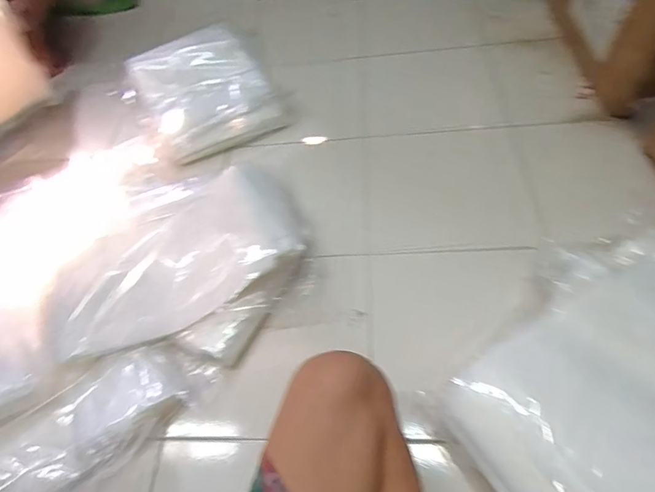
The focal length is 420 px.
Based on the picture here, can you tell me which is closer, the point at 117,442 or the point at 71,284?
the point at 117,442

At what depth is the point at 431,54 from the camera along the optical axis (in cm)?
105.5

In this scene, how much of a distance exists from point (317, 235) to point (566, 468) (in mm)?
464

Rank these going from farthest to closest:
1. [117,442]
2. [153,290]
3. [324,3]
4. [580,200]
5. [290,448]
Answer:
[324,3] > [580,200] > [153,290] > [117,442] > [290,448]

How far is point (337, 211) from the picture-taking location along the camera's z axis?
77.9 cm

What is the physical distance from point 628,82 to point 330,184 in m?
0.607

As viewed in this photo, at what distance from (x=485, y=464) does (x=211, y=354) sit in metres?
0.400

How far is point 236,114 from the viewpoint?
0.906 meters

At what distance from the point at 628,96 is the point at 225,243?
0.816m

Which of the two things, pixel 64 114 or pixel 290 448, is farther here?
pixel 64 114

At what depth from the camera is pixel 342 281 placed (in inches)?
27.21

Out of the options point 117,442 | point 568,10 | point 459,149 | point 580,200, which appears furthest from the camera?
point 568,10

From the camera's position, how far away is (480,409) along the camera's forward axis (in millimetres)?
500

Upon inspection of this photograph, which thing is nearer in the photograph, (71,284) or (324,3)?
(71,284)

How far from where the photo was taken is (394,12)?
1.200 m

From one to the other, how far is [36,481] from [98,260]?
325mm

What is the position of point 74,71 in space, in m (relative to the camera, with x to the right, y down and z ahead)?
(-0.655, -0.450, 1.094)

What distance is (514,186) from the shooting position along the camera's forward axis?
2.661 feet

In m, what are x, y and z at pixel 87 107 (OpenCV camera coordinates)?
(-0.618, -0.355, 1.089)

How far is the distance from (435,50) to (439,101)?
0.189 meters

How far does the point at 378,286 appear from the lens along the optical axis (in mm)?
681

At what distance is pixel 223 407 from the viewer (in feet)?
2.064

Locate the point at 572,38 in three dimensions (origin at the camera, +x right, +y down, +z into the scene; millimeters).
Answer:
(593, -501, 1022)
